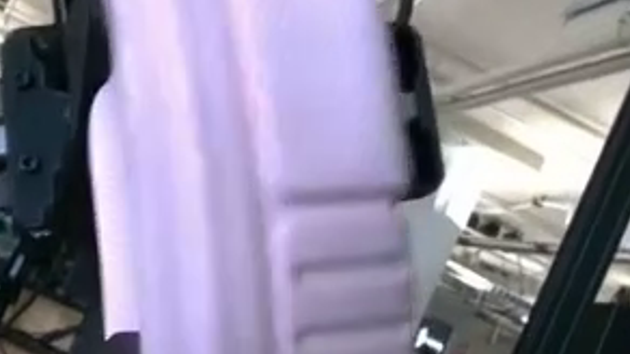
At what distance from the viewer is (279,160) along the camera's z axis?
0.070 meters

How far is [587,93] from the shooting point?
4.216 meters

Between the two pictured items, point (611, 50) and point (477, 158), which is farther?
point (477, 158)

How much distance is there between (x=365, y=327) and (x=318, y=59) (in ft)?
0.090

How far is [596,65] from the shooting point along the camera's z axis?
3.767 meters

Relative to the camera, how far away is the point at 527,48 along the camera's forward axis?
408.5 cm

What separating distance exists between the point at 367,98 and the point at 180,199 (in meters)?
0.022

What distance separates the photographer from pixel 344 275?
0.234ft

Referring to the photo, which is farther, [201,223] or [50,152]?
[50,152]

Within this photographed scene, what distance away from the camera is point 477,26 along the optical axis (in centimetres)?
416.1

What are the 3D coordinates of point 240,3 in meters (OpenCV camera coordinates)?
(-0.008, -0.017, 0.070)

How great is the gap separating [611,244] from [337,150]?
0.647 metres

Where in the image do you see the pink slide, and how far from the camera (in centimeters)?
(249,242), 6.9 centimeters

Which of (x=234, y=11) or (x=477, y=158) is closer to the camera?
(x=234, y=11)

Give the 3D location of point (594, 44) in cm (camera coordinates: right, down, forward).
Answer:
(132.1, -62.8, 375.0)

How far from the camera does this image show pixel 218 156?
0.225 ft

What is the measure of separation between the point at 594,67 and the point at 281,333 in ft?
13.036

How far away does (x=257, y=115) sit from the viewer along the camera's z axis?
0.070 metres
